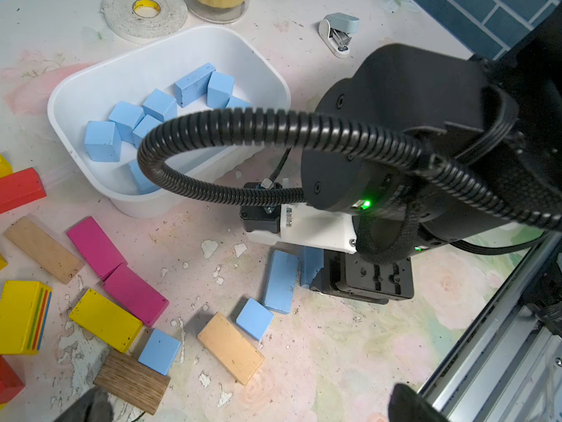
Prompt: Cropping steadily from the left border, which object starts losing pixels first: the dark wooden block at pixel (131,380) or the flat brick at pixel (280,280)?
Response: The dark wooden block

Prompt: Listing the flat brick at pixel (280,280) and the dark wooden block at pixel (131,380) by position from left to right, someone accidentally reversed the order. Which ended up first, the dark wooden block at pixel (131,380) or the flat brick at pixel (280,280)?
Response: The flat brick

